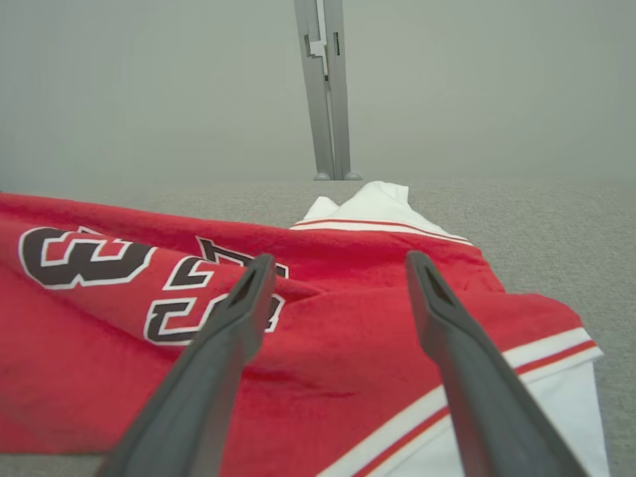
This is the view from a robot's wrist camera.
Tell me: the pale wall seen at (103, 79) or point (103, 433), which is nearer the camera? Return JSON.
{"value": "point (103, 433)"}
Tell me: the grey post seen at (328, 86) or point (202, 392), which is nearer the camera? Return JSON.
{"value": "point (202, 392)"}
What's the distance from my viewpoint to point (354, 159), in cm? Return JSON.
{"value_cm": 67.5}
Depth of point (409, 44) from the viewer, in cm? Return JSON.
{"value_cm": 53.5}
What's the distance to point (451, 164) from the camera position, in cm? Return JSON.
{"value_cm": 63.6}
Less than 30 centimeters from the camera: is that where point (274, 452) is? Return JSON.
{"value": true}
